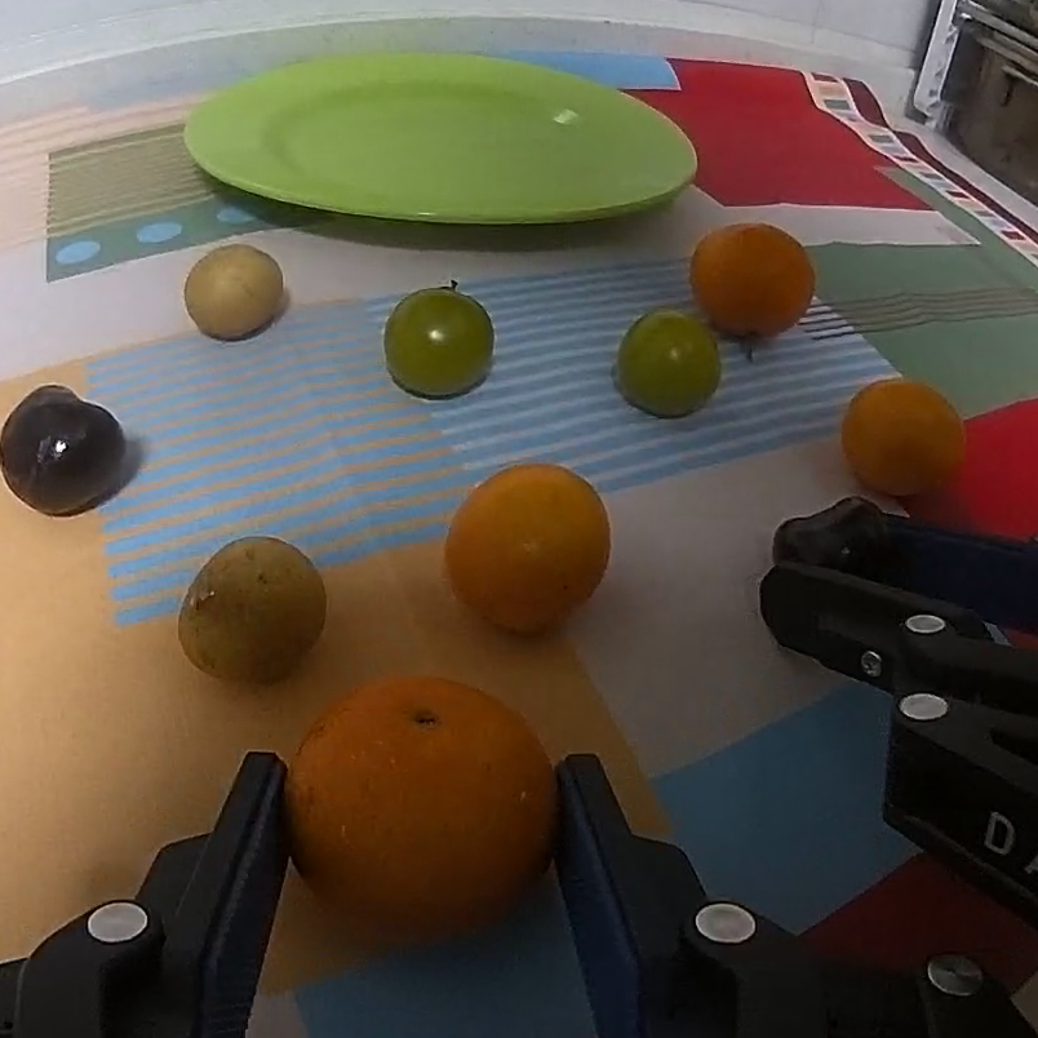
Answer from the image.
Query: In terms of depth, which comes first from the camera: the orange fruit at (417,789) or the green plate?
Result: The orange fruit
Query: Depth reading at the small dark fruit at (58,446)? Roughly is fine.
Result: 161 millimeters
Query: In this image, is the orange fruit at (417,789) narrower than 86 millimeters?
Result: Yep
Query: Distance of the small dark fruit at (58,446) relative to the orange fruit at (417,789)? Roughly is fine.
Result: 117 millimeters
